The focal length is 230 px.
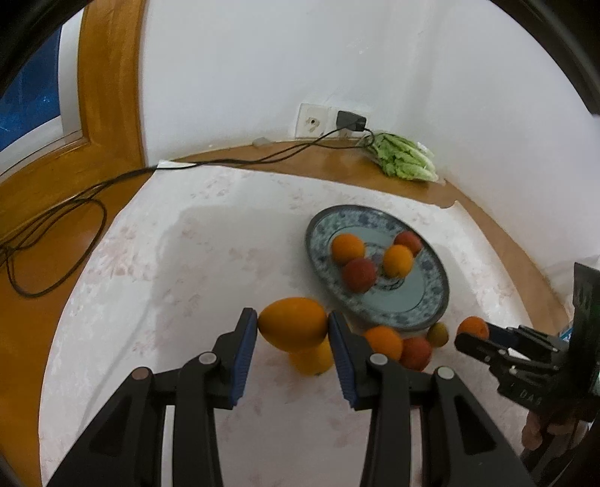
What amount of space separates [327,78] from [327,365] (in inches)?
22.06

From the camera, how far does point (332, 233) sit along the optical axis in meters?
0.258

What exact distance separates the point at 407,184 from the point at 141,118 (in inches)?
21.10

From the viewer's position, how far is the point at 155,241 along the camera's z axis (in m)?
0.211

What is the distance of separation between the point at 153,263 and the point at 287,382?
16.0 centimetres

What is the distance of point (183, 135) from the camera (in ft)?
1.101

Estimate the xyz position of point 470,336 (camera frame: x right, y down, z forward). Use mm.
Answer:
(150, 67, 140)

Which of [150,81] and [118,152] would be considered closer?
[150,81]

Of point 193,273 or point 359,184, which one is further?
point 359,184

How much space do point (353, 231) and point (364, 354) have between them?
0.679 feet

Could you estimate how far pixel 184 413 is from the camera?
4.8 centimetres

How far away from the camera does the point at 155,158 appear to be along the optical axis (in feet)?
1.075

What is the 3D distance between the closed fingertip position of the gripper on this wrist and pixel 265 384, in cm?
5.9

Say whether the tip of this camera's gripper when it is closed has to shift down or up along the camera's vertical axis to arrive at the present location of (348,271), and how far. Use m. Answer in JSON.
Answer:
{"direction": "up", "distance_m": 0.021}

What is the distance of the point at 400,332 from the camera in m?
0.188

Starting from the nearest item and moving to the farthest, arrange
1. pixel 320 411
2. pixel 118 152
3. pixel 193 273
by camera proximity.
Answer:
pixel 320 411 → pixel 193 273 → pixel 118 152

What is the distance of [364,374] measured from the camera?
69 mm

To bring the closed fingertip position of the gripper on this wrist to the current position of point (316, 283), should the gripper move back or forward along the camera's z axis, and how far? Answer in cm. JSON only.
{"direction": "forward", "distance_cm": 8.3}

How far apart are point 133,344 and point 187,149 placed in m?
0.353

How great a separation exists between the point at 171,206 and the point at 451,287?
36.9 cm

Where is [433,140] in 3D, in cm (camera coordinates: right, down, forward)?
(45.9, -37.2, 56.6)

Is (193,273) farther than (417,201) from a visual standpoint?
No

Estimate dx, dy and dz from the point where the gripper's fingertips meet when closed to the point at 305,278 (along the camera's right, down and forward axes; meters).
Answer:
(0.014, -0.014, 0.084)

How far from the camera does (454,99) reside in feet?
1.449

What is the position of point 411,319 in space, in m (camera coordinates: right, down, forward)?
(0.113, 0.060, 0.189)

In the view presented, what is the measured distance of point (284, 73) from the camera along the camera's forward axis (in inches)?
14.03

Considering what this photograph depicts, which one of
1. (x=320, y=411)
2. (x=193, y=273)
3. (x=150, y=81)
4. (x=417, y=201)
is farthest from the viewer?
(x=417, y=201)
